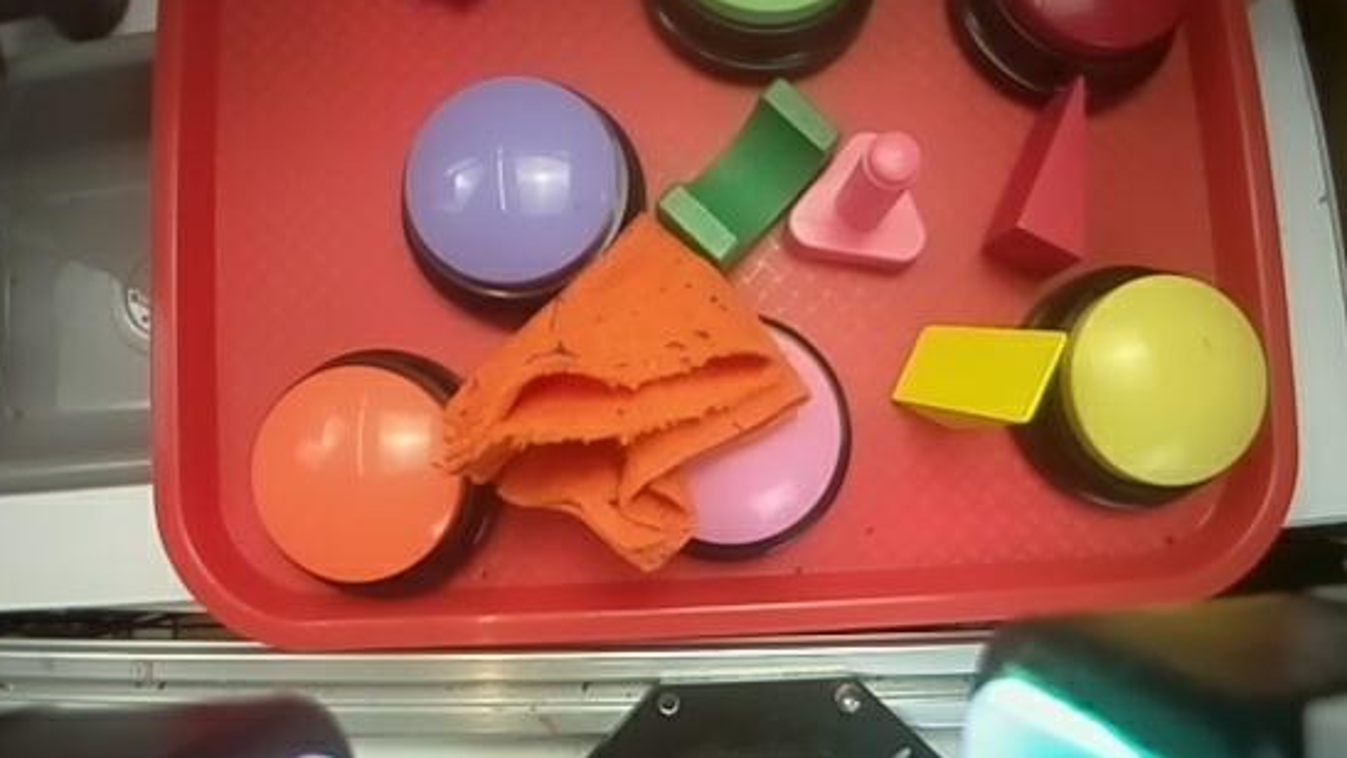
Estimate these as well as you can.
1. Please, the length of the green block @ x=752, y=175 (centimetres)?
roughly 6.3 cm
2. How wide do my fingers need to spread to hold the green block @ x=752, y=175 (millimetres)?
roughly 30 mm
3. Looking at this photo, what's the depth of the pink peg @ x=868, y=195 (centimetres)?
roughly 26.2 cm
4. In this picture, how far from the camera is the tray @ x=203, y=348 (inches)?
roughly 11.5 in
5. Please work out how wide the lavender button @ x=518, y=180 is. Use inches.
roughly 2.9 in
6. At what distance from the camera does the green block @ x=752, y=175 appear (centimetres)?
roughly 28.3 cm
